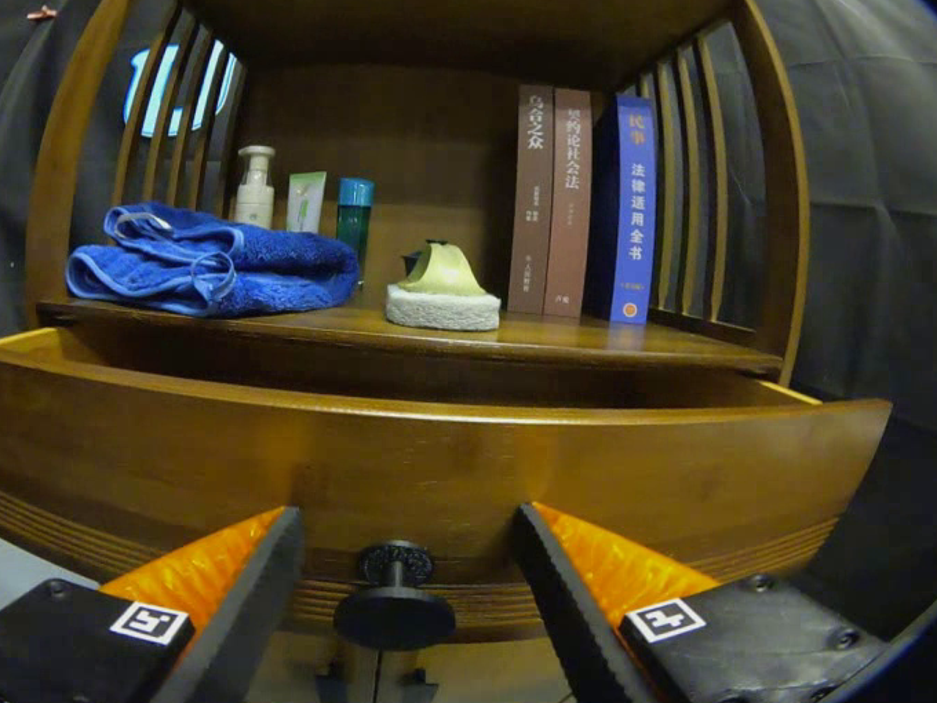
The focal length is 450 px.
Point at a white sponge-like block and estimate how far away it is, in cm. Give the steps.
Position in the image: (431, 310)
Edges: (385, 302), (498, 316)
Size in the image = sqrt((498 - 385)**2 + (316 - 302)**2) = 114 px
True size ~ 7.2 cm
Distance from the camera = focal length * true size / size in the image = 450 * 7.2 / 114 = 28.4 cm
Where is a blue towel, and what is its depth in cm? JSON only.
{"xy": [186, 262], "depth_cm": 25.6}
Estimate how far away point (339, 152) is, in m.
0.547
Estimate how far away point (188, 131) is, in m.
0.404
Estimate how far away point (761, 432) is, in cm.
13.9
